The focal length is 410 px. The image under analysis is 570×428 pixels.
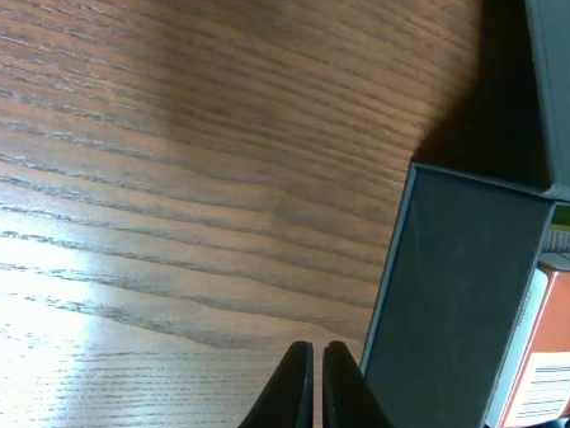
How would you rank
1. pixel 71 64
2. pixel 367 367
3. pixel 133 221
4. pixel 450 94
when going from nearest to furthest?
pixel 71 64
pixel 133 221
pixel 450 94
pixel 367 367

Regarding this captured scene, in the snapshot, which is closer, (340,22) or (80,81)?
(80,81)

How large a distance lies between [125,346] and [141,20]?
0.133 meters

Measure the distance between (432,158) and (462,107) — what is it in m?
0.031

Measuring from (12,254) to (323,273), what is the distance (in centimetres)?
13.1

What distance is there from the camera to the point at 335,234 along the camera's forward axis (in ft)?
0.672

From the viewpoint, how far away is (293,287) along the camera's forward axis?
0.673ft

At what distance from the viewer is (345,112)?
18.9 centimetres

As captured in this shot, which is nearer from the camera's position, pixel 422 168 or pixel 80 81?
pixel 80 81

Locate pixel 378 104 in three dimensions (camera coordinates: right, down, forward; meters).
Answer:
(0.045, -0.052, 0.193)

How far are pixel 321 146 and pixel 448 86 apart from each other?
0.075 meters

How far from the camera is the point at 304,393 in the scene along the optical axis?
0.070 metres

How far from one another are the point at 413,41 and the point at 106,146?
0.469 ft

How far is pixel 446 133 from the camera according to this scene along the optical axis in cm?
21.1

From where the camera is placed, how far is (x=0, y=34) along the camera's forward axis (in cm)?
14.2

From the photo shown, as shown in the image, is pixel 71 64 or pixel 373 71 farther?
pixel 373 71

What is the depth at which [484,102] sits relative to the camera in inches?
8.41

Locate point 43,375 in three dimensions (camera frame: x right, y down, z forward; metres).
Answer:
(-0.100, 0.067, 0.177)

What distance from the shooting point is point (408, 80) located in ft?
0.640

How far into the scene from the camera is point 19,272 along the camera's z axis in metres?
0.163

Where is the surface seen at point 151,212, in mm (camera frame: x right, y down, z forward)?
(-54, 0, 173)

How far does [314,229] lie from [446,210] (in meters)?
0.063

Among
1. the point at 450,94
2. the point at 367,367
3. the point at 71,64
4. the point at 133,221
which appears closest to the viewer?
the point at 71,64
